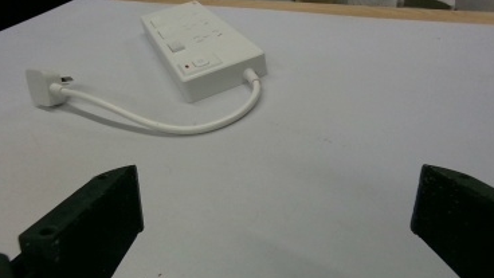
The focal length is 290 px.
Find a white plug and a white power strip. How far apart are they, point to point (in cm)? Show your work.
White plug: pixel (43, 78), depth ≈ 28.5 cm
White power strip: pixel (207, 53), depth ≈ 29.4 cm
Offset across the image ≈ 16.3 cm
Depth offset = 29.4 - 28.5 = 0.9 cm
Total distance = √(offset across the image² + depth offset²) = √(16.3² + 0.9²) = 16.3 cm
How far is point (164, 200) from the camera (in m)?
0.20
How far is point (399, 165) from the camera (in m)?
0.19
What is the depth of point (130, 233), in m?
0.08
